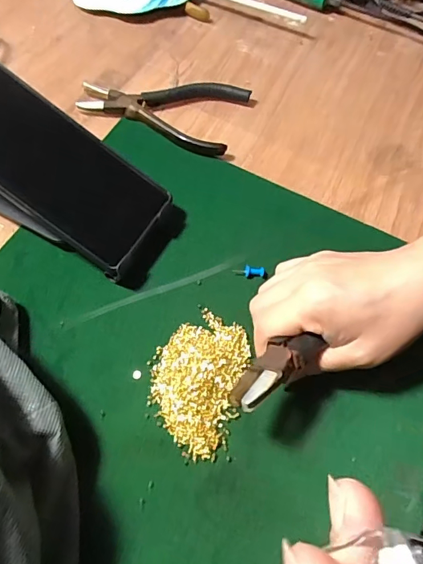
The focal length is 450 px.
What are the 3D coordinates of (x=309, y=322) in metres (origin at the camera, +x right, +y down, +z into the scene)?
(0.053, 0.022, 0.250)

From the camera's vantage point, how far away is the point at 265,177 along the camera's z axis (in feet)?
1.213

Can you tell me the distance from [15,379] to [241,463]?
136mm

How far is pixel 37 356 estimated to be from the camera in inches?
11.17

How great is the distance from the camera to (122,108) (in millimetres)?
375

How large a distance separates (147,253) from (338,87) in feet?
0.854

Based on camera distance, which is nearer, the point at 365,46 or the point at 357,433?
the point at 357,433

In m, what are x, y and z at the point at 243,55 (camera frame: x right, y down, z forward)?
(0.031, -0.226, 0.439)

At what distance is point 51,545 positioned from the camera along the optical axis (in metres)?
0.225

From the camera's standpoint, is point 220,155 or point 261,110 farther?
point 261,110

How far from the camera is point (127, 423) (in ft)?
0.891

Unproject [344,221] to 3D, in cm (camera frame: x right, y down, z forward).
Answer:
(10.3, -4.8, 35.5)

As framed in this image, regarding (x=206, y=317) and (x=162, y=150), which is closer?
(x=206, y=317)

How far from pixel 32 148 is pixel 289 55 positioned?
11.34 inches

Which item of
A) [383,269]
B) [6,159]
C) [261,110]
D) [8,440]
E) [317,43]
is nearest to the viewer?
[8,440]

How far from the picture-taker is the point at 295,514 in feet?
0.828

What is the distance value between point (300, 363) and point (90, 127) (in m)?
0.272

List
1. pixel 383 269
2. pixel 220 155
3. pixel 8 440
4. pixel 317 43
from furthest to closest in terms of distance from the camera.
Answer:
pixel 317 43 > pixel 220 155 > pixel 383 269 > pixel 8 440

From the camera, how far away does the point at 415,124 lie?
1.368 feet

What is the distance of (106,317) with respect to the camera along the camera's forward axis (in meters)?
0.296

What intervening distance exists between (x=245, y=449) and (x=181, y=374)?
58 mm

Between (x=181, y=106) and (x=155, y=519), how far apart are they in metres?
0.323

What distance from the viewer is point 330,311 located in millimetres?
245
